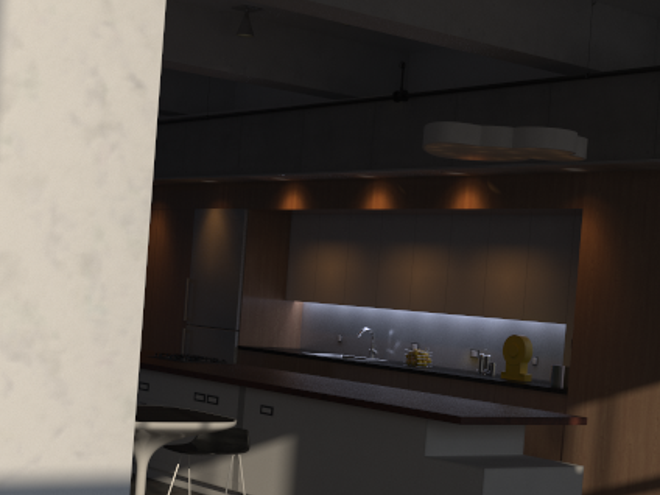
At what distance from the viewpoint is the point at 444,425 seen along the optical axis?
28.8 ft

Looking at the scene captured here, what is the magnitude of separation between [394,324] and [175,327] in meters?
2.85

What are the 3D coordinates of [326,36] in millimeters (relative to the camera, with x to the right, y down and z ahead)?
(-39, -1891, 12578)

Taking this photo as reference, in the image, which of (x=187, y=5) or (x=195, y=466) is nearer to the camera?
(x=195, y=466)

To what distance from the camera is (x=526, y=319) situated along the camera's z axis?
11.7 m

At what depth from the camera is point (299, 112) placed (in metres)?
12.7

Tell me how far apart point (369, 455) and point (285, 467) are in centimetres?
94

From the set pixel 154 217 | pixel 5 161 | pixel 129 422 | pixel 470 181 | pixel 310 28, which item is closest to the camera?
pixel 5 161

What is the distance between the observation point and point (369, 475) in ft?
29.7

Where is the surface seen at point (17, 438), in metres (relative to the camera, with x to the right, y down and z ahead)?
(-0.31, 0.19, 1.34)

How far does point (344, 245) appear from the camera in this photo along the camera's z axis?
13710 millimetres

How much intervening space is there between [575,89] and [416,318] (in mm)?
3657

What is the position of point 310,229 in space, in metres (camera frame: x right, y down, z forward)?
(-0.20, -0.18, 14.16)

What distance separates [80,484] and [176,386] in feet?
31.8

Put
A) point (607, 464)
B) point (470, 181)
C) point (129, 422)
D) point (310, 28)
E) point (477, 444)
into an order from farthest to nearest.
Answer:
point (310, 28) > point (470, 181) > point (607, 464) > point (477, 444) > point (129, 422)

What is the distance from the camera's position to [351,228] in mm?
13653

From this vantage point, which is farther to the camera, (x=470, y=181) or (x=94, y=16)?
(x=470, y=181)

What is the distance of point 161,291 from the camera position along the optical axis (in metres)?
15.3

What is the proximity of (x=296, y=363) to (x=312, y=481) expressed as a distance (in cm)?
377

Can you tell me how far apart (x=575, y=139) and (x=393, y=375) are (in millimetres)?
3905

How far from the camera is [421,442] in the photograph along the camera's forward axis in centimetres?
870

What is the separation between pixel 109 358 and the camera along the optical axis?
141 centimetres

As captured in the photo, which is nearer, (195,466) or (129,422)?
(129,422)
